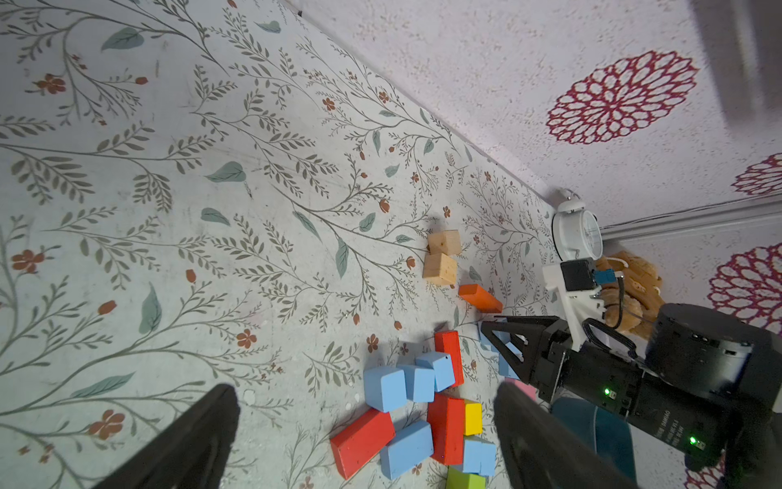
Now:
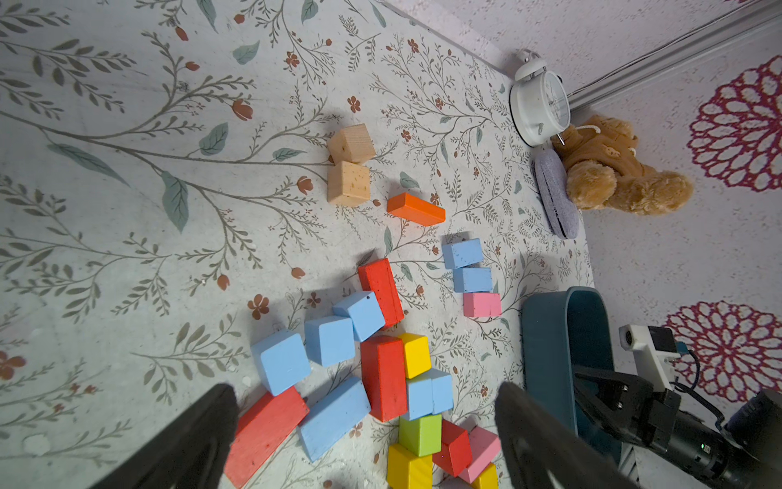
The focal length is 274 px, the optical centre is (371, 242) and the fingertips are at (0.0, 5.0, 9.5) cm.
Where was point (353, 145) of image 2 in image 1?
[450, 244]
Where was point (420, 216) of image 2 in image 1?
[484, 305]
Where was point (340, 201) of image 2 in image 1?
[432, 280]
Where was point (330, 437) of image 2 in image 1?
[402, 466]
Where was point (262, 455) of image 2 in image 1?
[362, 459]
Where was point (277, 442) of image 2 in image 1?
[372, 452]
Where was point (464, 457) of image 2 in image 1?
out of view
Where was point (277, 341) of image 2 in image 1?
[387, 372]
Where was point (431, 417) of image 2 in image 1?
[477, 477]
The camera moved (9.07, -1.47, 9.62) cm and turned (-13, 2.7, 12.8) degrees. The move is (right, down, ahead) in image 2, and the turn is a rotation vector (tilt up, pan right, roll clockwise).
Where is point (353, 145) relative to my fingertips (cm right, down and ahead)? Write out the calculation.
Same point in image 1: (450, 244)
Lens distortion: small
With the camera's turn undone = (450, 244) rotated by (13, -2.7, -12.8) degrees = (430, 165)
Shift in x = 430 − 353 = 77 px
Pixels from centre = 430 − 371 = 59 px
Depth = (focal length × move right − pixels from centre × move ahead) / shift = (274 × 9.07 − 59 × 9.62) / 77 = (2485.18 − 567.58) / 77 = 1917.6 / 77 = 24.9 cm
Right of the camera ≈ -1.6 cm
Down from the camera ≈ -8.2 cm
Offset = (right, down, depth) − fingertips = (-1.6, -8.2, 24.9) − (0.0, 5.0, 9.5) = (-1.6, -13.2, 15.4) cm
Between the fingers? no
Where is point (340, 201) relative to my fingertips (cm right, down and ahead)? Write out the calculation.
Same point in image 1: (432, 280)
Lens distortion: small
With the camera's turn undone = (432, 280) rotated by (13, -2.7, -12.8) degrees = (419, 205)
Shift in x = 419 − 340 = 79 px
Pixels from centre = 419 − 371 = 48 px
Depth = (focal length × move right − pixels from centre × move ahead) / shift = (274 × 9.07 − 48 × 9.62) / 79 = (2485.18 − 461.76) / 79 = 2023.42 / 79 = 25.6 cm
Right of the camera ≈ -3.0 cm
Down from the camera ≈ -3.6 cm
Offset = (right, down, depth) − fingertips = (-3.0, -3.6, 25.6) − (0.0, 5.0, 9.5) = (-3.0, -8.6, 16.1) cm
Between the fingers? no
